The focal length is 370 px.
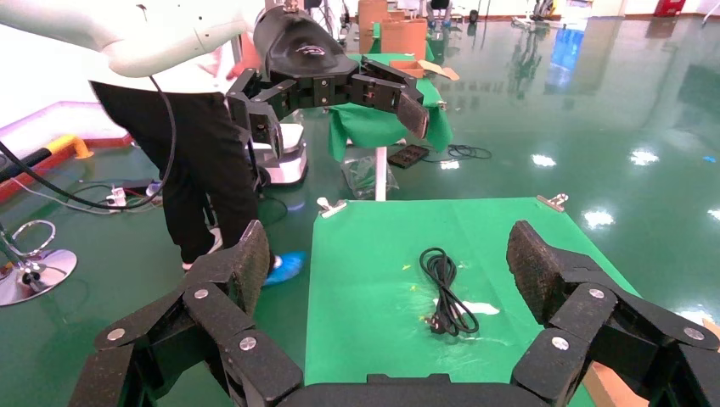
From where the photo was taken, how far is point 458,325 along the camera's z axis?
1.989 ft

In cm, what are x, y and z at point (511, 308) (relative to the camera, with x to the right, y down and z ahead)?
(25.8, 17.5, 63.9)

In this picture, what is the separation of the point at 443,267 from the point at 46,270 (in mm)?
1794

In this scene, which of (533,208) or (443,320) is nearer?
(443,320)

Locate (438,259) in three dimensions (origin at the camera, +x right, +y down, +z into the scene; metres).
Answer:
(0.150, 0.102, 0.732)

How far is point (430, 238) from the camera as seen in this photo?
2.619 feet

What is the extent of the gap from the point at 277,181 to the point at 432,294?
1739mm

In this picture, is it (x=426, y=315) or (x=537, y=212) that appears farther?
(x=537, y=212)

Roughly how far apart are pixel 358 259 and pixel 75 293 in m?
1.442

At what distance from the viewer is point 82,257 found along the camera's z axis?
1706mm

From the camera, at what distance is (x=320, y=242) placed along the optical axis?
78.8 cm

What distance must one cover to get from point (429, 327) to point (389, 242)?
0.226 meters

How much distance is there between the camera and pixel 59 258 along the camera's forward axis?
1678 millimetres

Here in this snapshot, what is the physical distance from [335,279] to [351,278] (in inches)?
1.20

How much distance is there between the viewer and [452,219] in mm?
857

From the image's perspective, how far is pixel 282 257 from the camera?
1.756 meters

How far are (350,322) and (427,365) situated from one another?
0.142m

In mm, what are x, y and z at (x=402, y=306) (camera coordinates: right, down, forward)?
(70, 173, 646)

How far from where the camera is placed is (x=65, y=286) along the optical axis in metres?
1.560

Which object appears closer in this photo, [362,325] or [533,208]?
[362,325]

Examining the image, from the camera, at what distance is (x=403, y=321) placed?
0.618 meters
